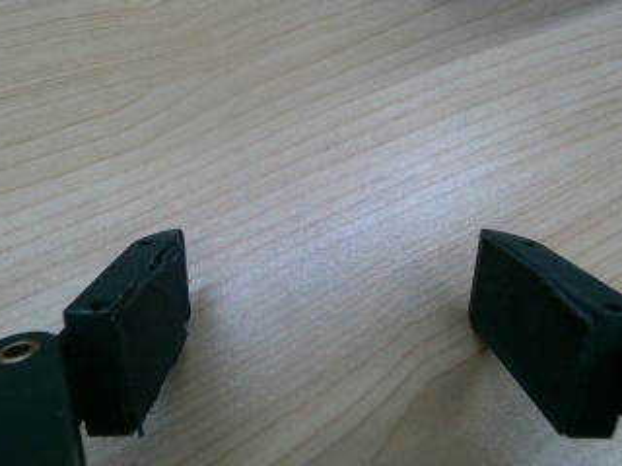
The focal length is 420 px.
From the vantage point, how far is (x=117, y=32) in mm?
156

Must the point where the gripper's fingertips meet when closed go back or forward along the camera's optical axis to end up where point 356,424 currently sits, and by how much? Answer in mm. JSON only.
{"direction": "back", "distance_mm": 20}

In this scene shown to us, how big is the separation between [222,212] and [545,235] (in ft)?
0.296

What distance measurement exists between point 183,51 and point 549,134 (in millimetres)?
128

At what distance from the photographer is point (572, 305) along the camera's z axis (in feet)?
0.218

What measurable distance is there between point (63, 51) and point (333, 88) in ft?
0.331

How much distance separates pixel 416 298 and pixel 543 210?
0.157 feet

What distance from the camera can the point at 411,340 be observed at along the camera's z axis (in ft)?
0.341

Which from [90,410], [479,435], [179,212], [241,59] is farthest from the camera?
[241,59]

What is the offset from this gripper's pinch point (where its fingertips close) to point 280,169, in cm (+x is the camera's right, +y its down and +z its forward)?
(-1.2, -2.7, 1.3)

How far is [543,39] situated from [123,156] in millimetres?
157

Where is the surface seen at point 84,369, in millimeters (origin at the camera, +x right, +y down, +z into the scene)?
(-36, 22, 64)

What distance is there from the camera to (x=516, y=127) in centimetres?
13.9

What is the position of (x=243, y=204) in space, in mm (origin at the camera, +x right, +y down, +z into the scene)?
(-19, -8, 121)

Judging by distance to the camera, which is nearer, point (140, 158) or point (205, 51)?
point (140, 158)

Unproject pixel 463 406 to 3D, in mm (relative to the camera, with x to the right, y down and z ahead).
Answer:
(34, 39, 97)

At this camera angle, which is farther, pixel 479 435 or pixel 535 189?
pixel 535 189

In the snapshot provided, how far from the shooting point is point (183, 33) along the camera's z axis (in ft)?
0.514

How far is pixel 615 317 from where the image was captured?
0.063 meters

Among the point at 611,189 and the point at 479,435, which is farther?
the point at 611,189

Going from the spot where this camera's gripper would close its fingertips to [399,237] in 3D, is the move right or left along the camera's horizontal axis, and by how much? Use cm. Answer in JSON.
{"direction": "right", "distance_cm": 2.1}

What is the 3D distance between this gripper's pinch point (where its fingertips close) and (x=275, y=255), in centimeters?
1.3

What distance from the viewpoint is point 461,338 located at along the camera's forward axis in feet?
0.343

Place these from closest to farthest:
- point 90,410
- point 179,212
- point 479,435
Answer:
1. point 90,410
2. point 479,435
3. point 179,212

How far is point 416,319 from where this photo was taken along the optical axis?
10.6cm

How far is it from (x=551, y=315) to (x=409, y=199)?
0.060 meters

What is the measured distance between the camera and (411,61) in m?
0.153
